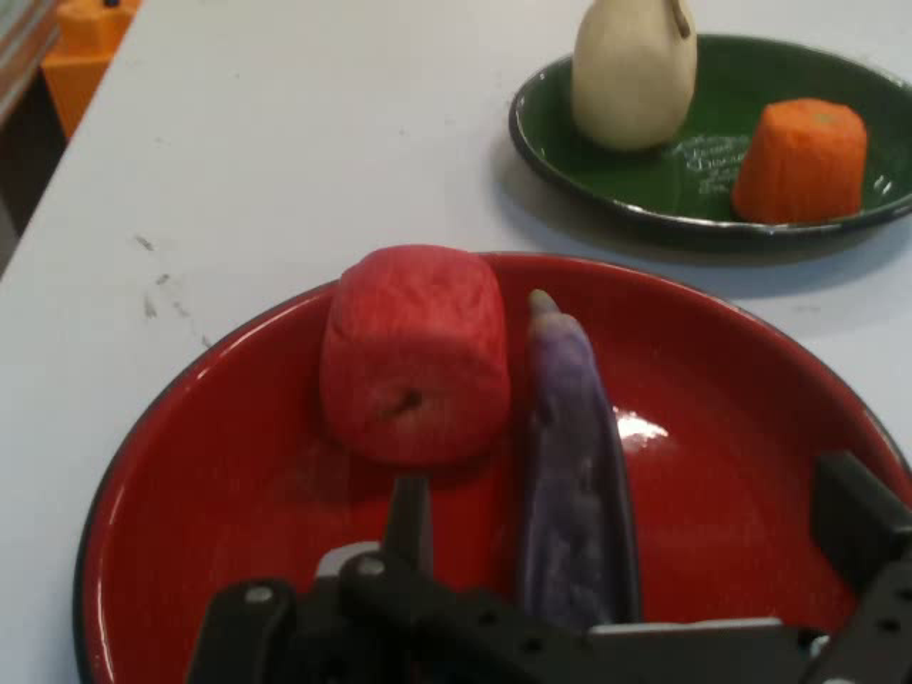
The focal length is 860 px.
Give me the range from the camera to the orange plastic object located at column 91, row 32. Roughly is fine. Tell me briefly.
The orange plastic object located at column 91, row 32 sits about 83 cm away.

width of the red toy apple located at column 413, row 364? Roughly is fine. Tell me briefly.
6 cm

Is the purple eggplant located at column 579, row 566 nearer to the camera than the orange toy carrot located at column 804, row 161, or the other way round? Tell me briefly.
That's the purple eggplant.

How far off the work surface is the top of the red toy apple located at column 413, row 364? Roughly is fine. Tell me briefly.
It reaches 7 cm.

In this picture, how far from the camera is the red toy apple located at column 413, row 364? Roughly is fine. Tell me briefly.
27 cm or so.

